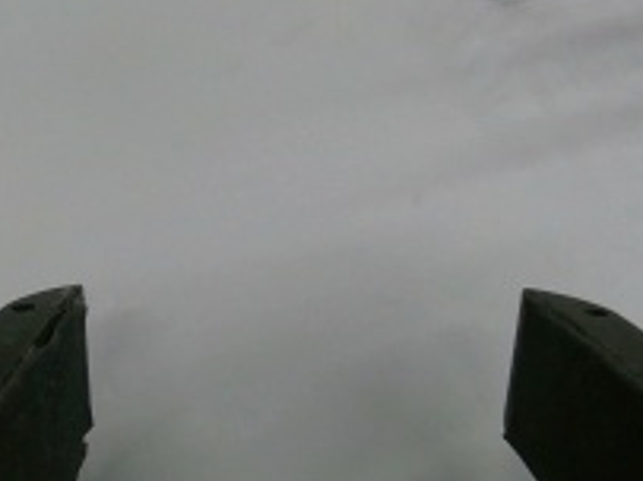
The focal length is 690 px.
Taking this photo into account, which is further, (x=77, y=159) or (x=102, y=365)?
(x=77, y=159)

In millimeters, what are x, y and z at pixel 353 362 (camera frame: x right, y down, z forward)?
(6, 23, 127)

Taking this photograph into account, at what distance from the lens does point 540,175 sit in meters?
0.16

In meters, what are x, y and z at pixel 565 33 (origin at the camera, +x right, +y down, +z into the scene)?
(0.059, -0.051, 0.183)

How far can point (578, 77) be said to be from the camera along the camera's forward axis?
175 millimetres

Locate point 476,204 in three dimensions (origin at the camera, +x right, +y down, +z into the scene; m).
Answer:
(0.032, -0.007, 0.150)

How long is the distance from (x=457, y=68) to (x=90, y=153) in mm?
89

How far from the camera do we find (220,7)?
6.99 inches

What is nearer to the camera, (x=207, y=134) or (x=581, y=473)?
(x=581, y=473)

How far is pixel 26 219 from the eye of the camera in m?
0.14

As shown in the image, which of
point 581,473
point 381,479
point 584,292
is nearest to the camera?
point 581,473

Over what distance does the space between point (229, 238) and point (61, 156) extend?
0.140ft

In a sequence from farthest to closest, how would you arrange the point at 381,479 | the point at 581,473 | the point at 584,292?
1. the point at 584,292
2. the point at 381,479
3. the point at 581,473

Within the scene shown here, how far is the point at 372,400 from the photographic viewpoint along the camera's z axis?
12.3cm

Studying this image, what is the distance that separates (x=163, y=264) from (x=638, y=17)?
0.14 metres

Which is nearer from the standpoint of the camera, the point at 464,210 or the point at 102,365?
the point at 102,365

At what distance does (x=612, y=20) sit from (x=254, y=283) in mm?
119

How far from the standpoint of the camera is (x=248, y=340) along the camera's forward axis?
128mm

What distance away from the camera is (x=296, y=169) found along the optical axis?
151 millimetres

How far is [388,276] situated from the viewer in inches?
5.44

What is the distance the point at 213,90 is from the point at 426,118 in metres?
0.05

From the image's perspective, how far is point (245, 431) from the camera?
11.8 centimetres

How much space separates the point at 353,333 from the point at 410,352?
0.036 feet
